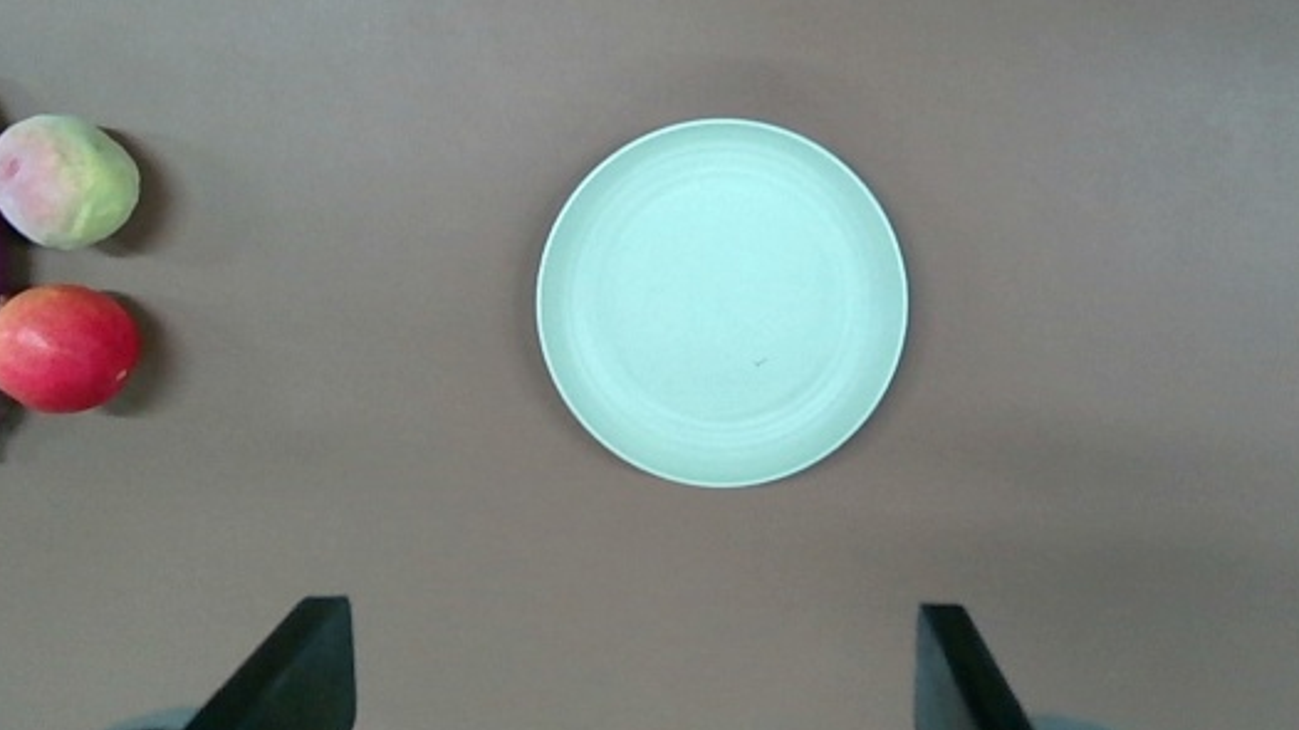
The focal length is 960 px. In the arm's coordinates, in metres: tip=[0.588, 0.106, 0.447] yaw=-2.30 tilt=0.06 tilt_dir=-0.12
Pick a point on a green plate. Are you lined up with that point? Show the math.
Green plate: pixel (718, 290)
Going straight down, the gripper lands at: (708, 327)
Error right in the image ≈ 0.007 m
Error up in the image ≈ 0.022 m
Image right, in the arm's axes = (cos(yaw), sin(yaw)) = (cos(-2.30), sin(-2.30)) = (-0.666, -0.746)
Image up, in the arm's axes = (-sin(yaw), cos(yaw)) = (0.746, -0.666)
Move = error right × image right + error up × image up = 0.007 × (-0.666, -0.746) + 0.022 × (0.746, -0.666) = (0.012, -0.020) m
Target = tip + move = (0.588, 0.106) + (0.012, -0.020) = (0.600, 0.086) m
Distance to move = √(0.012² + (-0.020)²) = 0.023 m
Lined up (within 0.02 m)? 0.023 ≥ 0.02, so no
